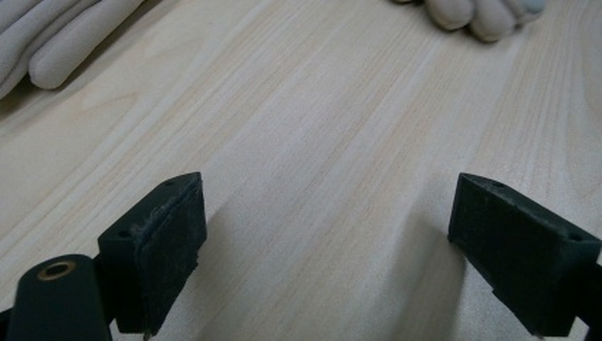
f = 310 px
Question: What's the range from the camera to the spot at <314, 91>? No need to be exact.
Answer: 14 cm

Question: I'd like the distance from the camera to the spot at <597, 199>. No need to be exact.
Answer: 11 cm

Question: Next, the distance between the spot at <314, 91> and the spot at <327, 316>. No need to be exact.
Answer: 9 cm

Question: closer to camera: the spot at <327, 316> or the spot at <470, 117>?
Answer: the spot at <327, 316>

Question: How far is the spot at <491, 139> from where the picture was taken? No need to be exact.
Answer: 12 cm

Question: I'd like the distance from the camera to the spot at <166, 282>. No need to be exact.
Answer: 7 cm

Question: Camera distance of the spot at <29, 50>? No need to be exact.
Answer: 13 cm

